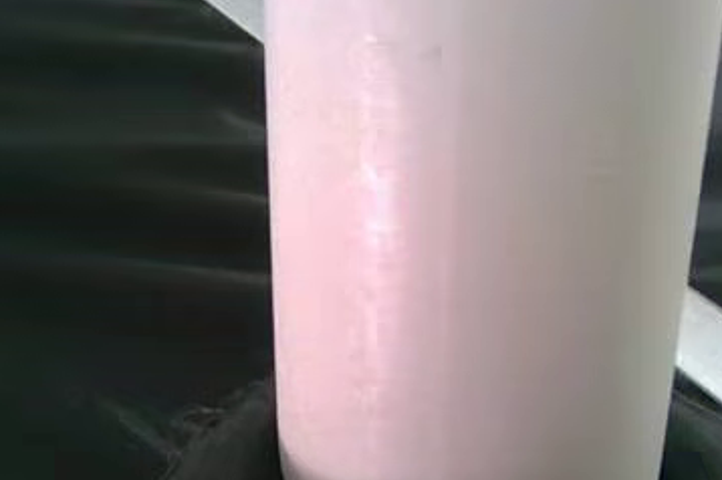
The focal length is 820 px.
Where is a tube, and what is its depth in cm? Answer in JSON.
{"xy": [491, 41], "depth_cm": 5.5}
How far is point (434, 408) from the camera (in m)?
0.061
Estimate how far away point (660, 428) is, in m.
0.066
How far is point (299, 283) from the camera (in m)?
0.066
